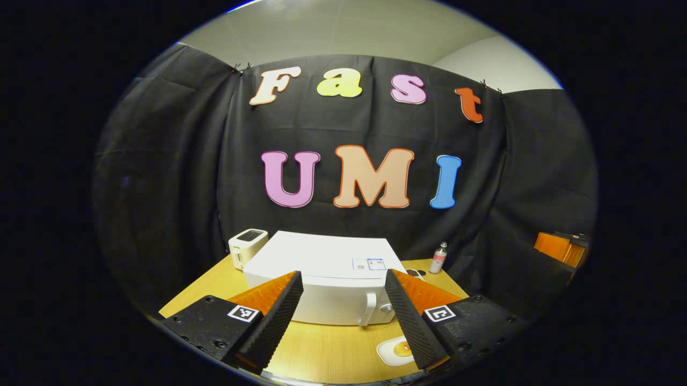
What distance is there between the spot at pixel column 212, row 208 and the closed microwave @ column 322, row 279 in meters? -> Approximately 0.852 m.
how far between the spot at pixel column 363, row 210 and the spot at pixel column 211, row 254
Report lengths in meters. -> Approximately 0.935 m.
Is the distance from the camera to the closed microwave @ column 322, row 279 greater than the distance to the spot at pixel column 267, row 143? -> Nope.
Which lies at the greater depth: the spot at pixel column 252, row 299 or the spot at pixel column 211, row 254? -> The spot at pixel column 211, row 254.
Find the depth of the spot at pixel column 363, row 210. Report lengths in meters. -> Approximately 0.741 m.
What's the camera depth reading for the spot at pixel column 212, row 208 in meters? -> Approximately 0.774 m.
